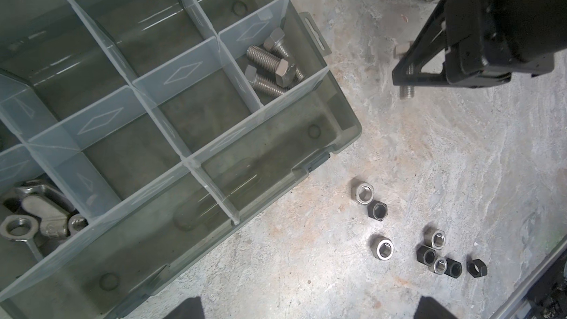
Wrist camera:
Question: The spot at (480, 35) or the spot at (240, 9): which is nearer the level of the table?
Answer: the spot at (240, 9)

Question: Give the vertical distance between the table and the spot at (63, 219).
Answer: roughly 17 mm

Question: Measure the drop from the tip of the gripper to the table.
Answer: roughly 162 mm

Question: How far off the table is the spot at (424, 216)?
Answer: roughly 0 mm

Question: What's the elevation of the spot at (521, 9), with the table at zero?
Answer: roughly 148 mm

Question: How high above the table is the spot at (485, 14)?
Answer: roughly 139 mm

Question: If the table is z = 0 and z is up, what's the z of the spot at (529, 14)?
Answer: roughly 151 mm

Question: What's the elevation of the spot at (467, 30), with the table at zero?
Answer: roughly 131 mm

